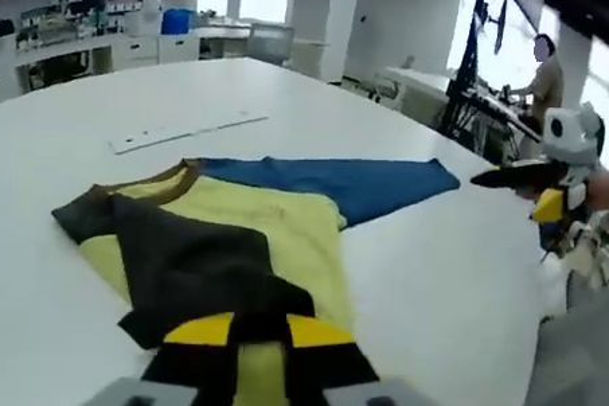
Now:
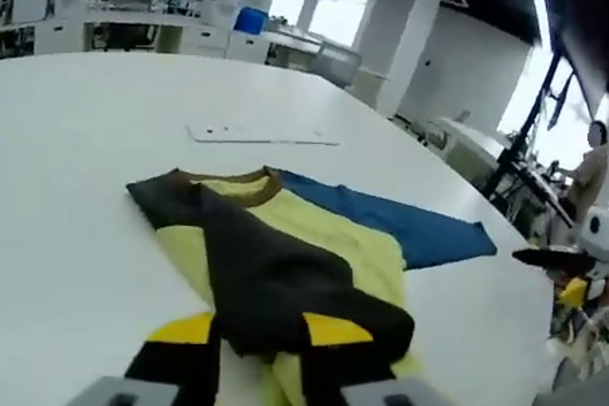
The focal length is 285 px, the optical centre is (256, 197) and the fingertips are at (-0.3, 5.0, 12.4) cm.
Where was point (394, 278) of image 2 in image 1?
[329, 241]
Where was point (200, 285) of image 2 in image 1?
[121, 289]
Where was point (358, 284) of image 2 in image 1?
[278, 256]
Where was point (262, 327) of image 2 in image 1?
[168, 319]
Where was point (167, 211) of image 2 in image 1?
[85, 226]
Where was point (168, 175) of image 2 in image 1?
[88, 192]
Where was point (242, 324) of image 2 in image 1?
[149, 319]
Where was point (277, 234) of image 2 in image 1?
[188, 223]
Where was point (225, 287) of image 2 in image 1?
[139, 285]
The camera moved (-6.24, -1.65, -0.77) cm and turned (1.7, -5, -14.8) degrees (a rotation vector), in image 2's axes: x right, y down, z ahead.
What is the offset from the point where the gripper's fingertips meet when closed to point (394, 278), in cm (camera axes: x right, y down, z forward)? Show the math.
Match in image 1: (329, 241)
Lens distortion: too large to triangulate
Depth by eye ~ 24.9 cm
Right of the camera ~ 13.7 cm
Down from the camera ~ 8.0 cm
Offset = (right, down, depth) - fingertips = (13.7, 8.0, 24.9) - (-0.3, 5.0, 12.4) = (14.0, 3.0, 12.5) cm
Between the fingers? no
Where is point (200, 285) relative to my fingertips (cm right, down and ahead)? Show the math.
Match in image 1: (121, 289)
Lens distortion: too large to triangulate
Depth by eye ~ 21.3 cm
Right of the camera ~ -4.3 cm
Down from the camera ~ 6.9 cm
Offset = (right, down, depth) - fingertips = (-4.3, 6.9, 21.3) - (-0.3, 5.0, 12.4) = (-4.0, 1.9, 8.9) cm
Between the fingers? no
